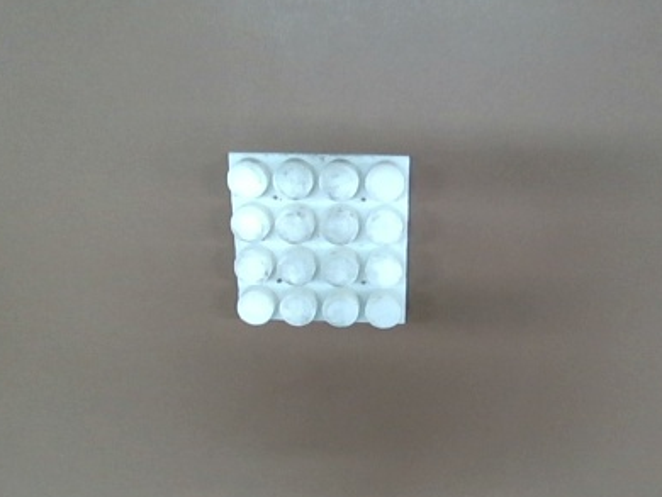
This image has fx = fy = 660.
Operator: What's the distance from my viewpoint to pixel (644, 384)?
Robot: Approximately 492 millimeters.
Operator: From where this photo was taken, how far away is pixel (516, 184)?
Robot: Approximately 462 millimeters.
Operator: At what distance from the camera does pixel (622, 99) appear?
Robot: Approximately 435 millimeters.
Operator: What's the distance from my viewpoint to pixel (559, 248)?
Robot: Approximately 471 millimeters.
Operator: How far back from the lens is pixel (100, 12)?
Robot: Approximately 465 millimeters.
